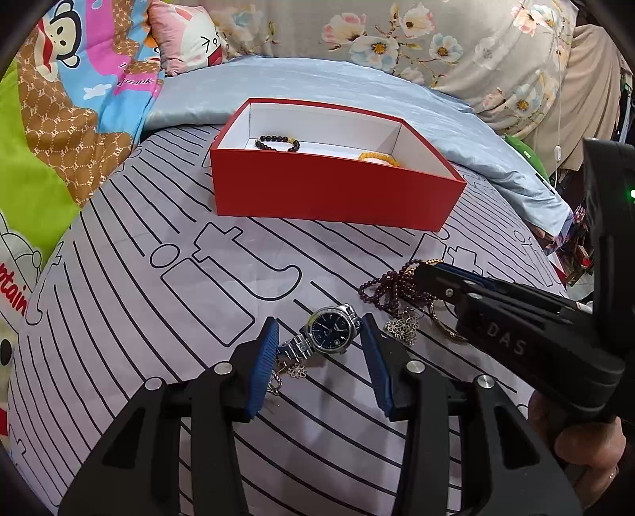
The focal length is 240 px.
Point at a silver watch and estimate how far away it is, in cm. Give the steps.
Position in the image: (331, 328)
Edge pixels: (307, 322), (339, 353)
Size in the image = sqrt((339 - 307)^2 + (353 - 322)^2) = 45 px
Actual size: about 2.3 cm
Distance from the camera = focal length * actual size / size in the image = 240 * 2.3 / 45 = 12.3 cm
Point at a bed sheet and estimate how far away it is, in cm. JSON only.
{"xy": [153, 283], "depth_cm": 15.0}
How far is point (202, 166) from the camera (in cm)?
25.6
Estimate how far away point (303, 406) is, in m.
0.122
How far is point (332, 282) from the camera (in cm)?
18.0
